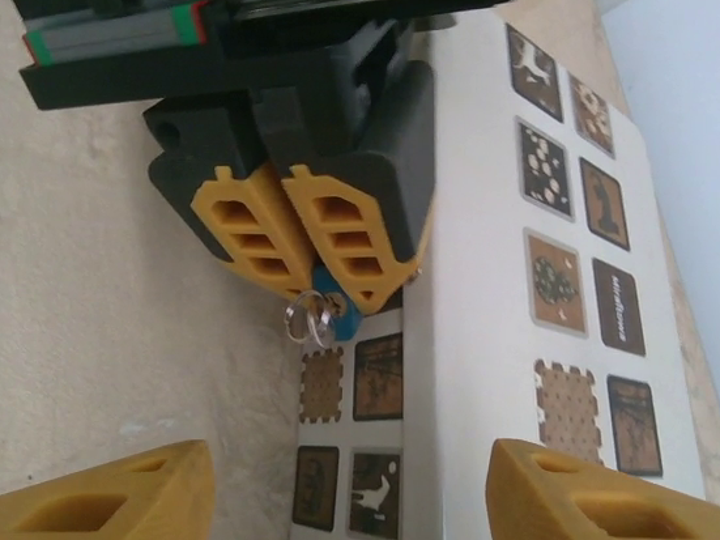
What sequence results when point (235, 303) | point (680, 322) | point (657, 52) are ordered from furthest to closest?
point (657, 52)
point (680, 322)
point (235, 303)

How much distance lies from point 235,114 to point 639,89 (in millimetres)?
649

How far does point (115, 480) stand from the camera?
0.074m

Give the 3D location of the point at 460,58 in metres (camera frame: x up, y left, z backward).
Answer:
(0.082, -0.039, -0.202)

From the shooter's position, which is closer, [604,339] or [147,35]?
[147,35]

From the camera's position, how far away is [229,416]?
0.643 feet

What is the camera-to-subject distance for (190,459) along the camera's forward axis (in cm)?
8.1

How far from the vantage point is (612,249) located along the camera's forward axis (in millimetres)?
242

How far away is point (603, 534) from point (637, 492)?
0.54 inches

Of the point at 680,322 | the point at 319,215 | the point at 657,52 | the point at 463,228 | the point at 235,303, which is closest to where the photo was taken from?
the point at 319,215

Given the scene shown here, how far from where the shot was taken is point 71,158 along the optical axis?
183mm

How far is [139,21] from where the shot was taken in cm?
9.3

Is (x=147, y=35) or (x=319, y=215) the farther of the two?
(x=319, y=215)

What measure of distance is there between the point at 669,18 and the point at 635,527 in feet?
2.240

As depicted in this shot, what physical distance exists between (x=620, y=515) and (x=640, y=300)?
201mm

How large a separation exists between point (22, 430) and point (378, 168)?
0.450 ft

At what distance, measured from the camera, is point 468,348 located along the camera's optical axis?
0.166 meters

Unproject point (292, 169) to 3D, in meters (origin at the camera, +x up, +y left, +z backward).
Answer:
(0.022, 0.015, -0.111)

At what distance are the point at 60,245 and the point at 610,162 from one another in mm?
254

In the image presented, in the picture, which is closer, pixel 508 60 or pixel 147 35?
pixel 147 35

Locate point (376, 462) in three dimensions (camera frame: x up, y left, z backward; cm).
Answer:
(-6.3, -0.6, -16.9)

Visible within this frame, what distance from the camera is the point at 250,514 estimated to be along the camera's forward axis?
191 mm

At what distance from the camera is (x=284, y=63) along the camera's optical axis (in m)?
0.092
